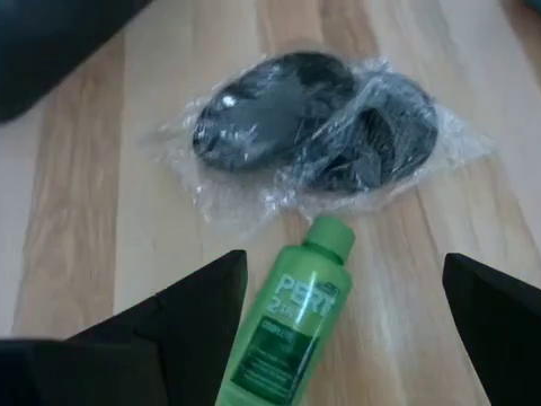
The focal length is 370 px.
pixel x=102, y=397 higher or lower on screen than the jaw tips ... lower
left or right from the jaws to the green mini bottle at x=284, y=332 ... left
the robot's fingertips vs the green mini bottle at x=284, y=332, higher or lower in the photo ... higher
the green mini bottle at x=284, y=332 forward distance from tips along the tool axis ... 2.7 centimetres
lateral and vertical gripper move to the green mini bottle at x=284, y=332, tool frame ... 2.1 centimetres to the left, 4.6 centimetres down
